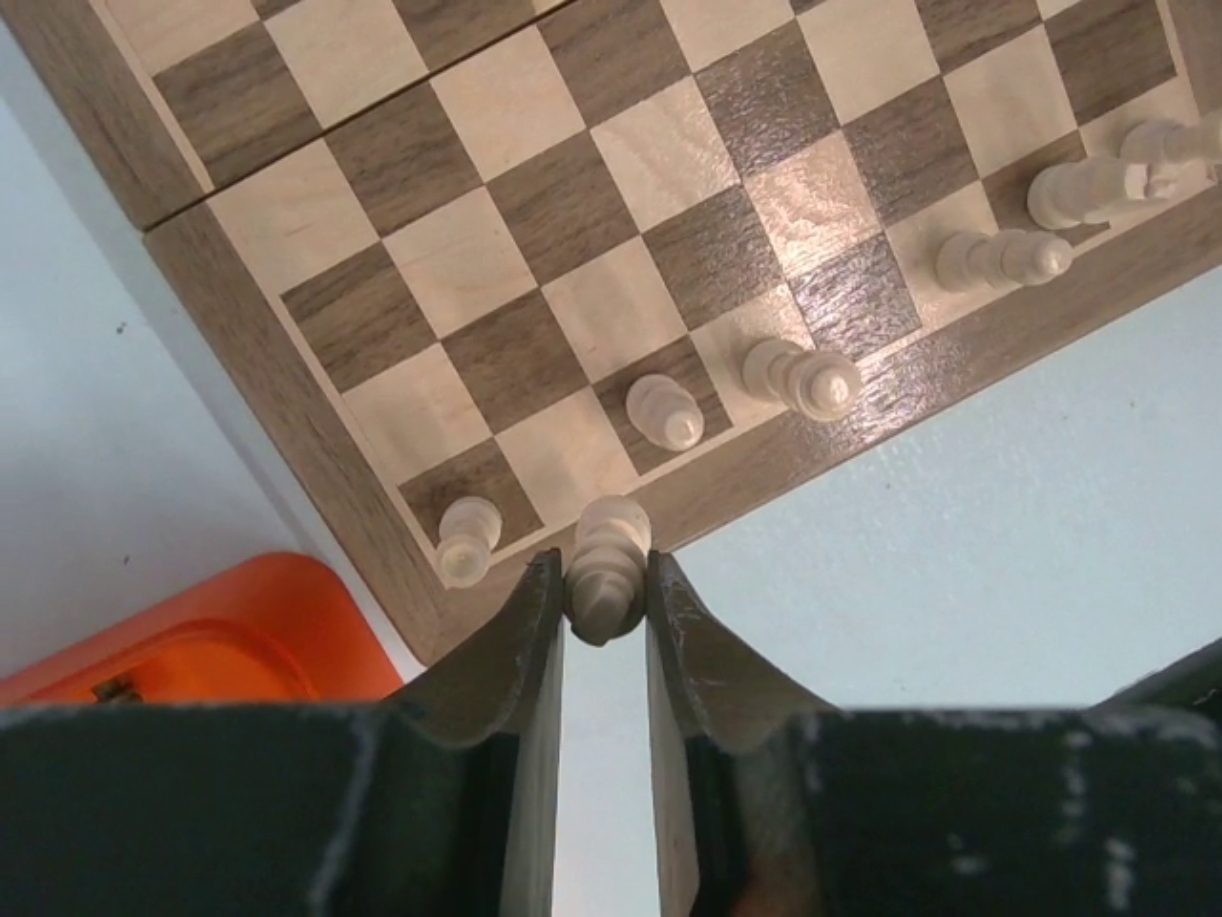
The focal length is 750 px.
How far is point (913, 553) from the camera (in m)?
0.26
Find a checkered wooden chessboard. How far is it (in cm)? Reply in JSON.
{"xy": [646, 186], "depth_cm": 19.7}
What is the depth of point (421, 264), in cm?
19.6
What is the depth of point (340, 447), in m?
0.20
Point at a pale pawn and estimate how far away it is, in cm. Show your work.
Pixel: (816, 383)
Edge pixels: (792, 408), (811, 351)
Size in pixels = sqrt((811 - 792)**2 + (408 - 351)**2) = 60 px
Real size ~ 1.3 cm
Depth = focal length * real size / size in pixels = 750 * 1.3 / 60 = 16.2 cm
